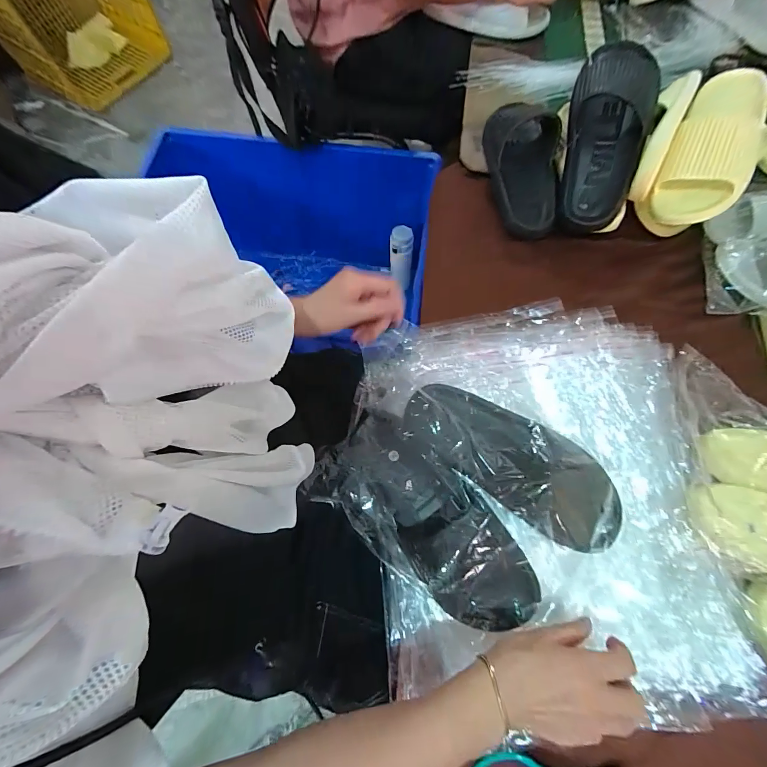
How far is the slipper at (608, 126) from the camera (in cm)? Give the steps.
Edges: (624, 41), (587, 235)
Physical span across the view ≈ 29.1 cm
Apparent span = √((624 − 587)² + (235 − 41)²) = 197 px
Focal length ≈ 350 px
Depth = focal length × physical span / apparent span = 350 × 29.1 / 197 = 51.7 cm
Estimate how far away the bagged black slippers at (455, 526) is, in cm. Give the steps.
Edges: (327, 452), (531, 619)
Physical span across the view ≈ 29.2 cm
Apparent span = √((531 − 327)² + (619 − 452)²) = 264 px
Depth = focal length × physical span / apparent span = 350 × 29.2 / 264 = 38.7 cm
